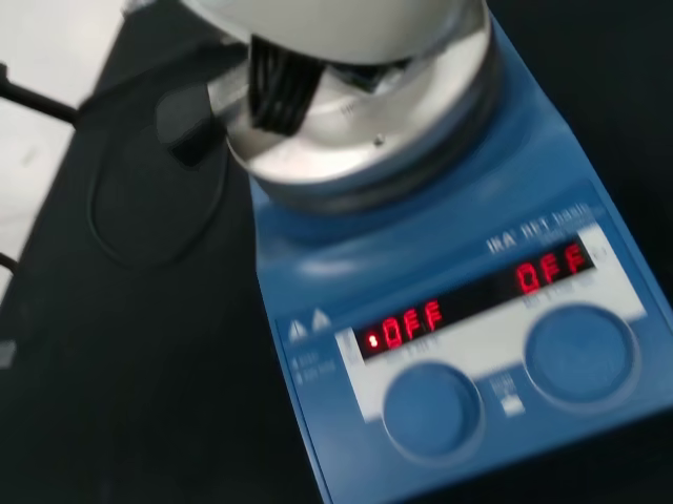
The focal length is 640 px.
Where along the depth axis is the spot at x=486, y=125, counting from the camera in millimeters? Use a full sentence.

Measured from the camera, the spot at x=486, y=125 is 294 mm away.

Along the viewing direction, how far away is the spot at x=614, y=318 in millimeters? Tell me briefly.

The spot at x=614, y=318 is at a depth of 252 mm.

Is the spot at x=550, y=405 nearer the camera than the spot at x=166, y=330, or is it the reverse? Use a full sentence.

Comparing the spot at x=550, y=405 with the spot at x=166, y=330, the nearer to the camera is the spot at x=550, y=405.

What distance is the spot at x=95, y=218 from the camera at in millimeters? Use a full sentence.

Measured from the camera, the spot at x=95, y=218 is 517 mm away.

